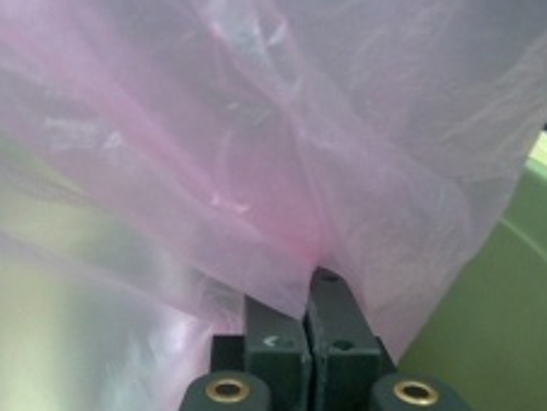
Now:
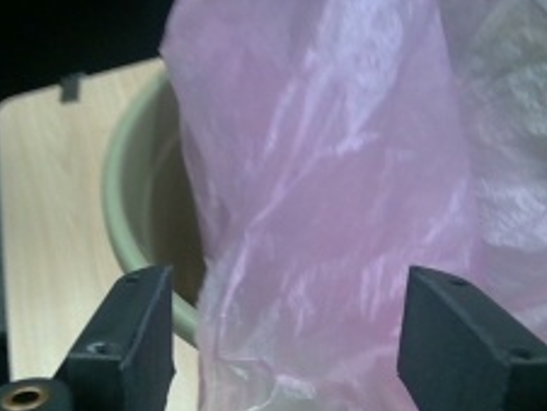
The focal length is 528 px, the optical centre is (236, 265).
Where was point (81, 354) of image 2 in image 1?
on the gripper
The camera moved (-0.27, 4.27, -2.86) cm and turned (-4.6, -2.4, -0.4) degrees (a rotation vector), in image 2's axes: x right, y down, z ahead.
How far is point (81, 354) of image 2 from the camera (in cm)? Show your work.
In image 1: it moves with the camera, so can't triangulate
Estimated depth ≈ 7.0 cm
